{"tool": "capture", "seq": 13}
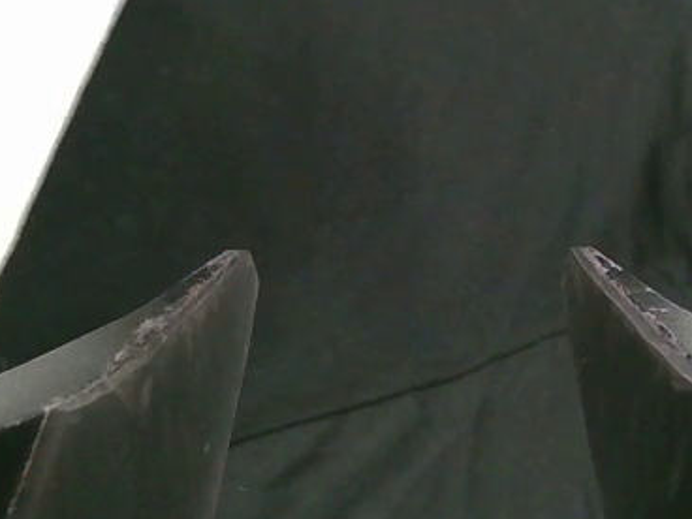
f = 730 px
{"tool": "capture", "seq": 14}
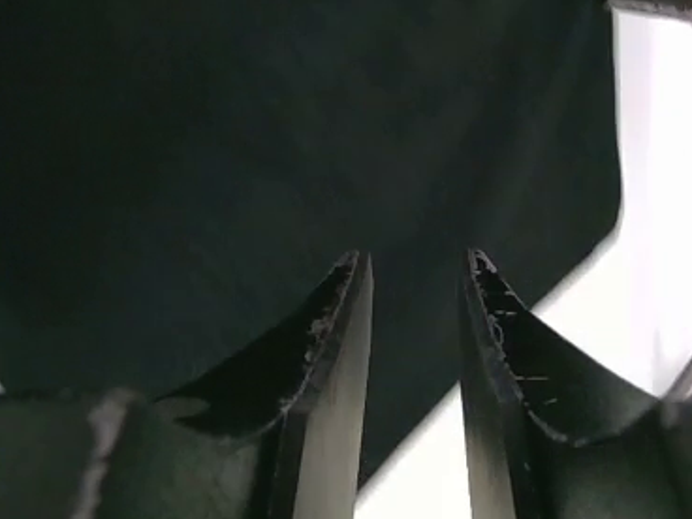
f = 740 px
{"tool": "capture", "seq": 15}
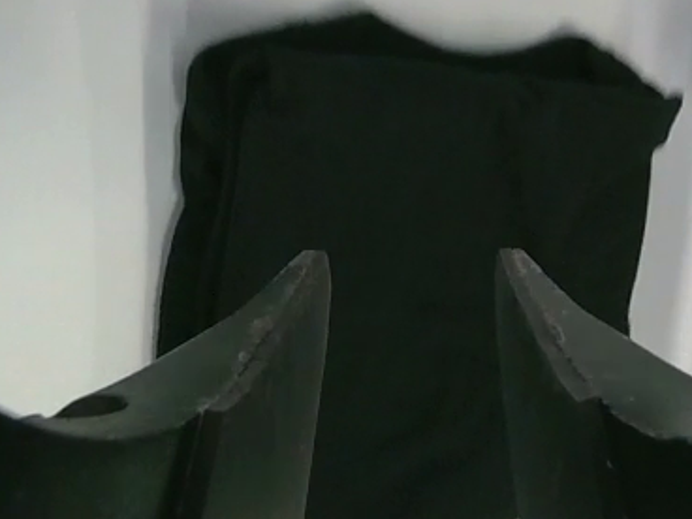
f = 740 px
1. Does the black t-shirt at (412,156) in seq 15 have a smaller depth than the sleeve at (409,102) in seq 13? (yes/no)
no
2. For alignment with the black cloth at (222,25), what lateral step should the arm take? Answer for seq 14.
4.1 cm to the left
